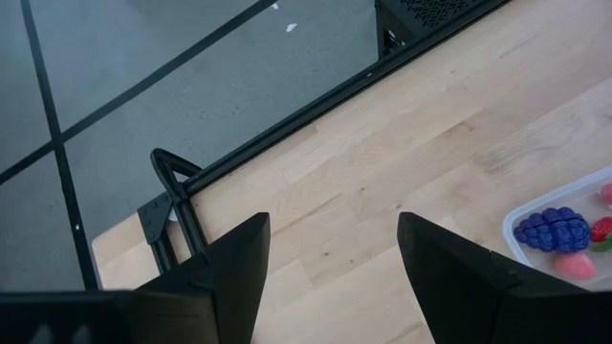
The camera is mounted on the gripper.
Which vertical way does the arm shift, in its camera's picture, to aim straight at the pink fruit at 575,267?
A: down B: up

A

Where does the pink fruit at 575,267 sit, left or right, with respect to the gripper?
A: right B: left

A

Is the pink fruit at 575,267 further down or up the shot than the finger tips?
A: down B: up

A

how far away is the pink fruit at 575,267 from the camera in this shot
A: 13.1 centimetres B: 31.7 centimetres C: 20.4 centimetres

B

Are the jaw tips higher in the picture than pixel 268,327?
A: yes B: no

A

